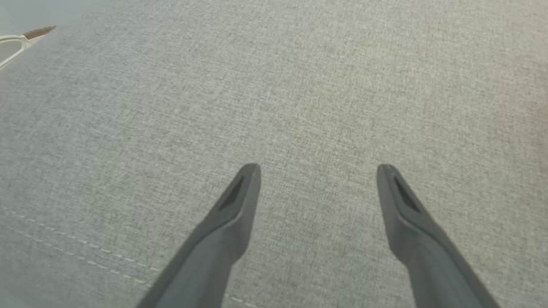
Tell me if the surface at (173,153) is beyond 9.6 centimetres from the camera.
(A) Yes
(B) No
Answer: (A) Yes
Nearer to camera: the surface at (528,244), or the surface at (457,63)?
(A) the surface at (528,244)
(B) the surface at (457,63)
Answer: (A) the surface at (528,244)
In this photo, does the surface at (38,156) lie less than 8 centimetres from the point the shot was taken from?
(A) Yes
(B) No
Answer: (B) No
How far does the surface at (33,125) lie from the point of view of this shot?
(A) 28.8 centimetres
(B) 17.0 centimetres
Answer: (B) 17.0 centimetres
Tell me the distance from the viewpoint to the surface at (247,117).
(A) 28.8 centimetres
(B) 15.7 centimetres
Answer: (B) 15.7 centimetres
